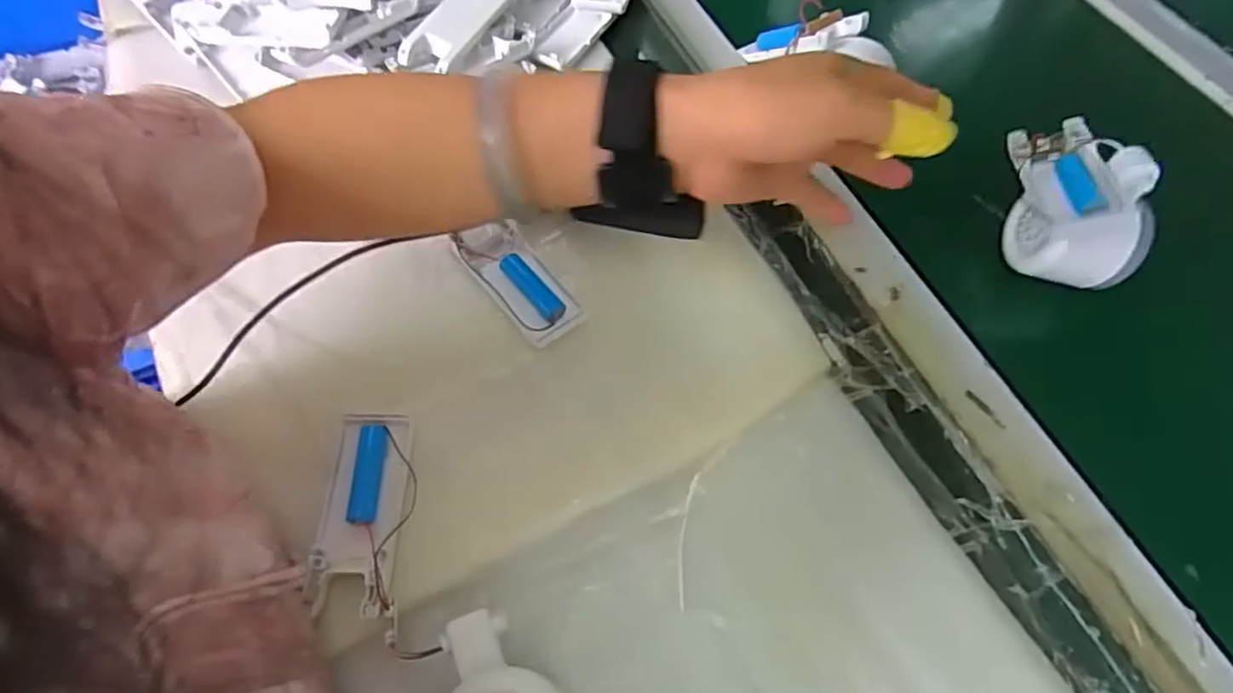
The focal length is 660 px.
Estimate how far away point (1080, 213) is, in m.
0.366
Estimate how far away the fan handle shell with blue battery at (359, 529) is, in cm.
33.3
